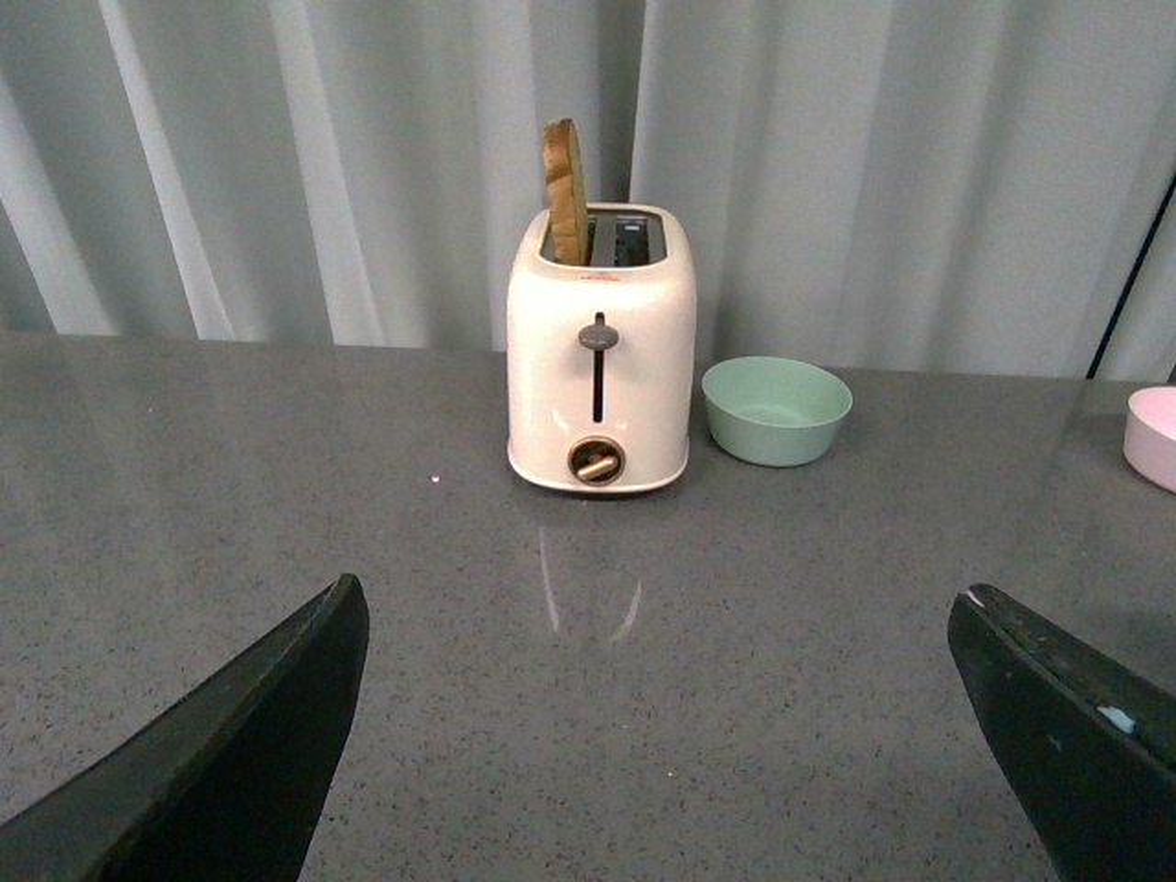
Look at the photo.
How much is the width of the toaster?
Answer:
12.3 cm
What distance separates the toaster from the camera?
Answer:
44.7 cm
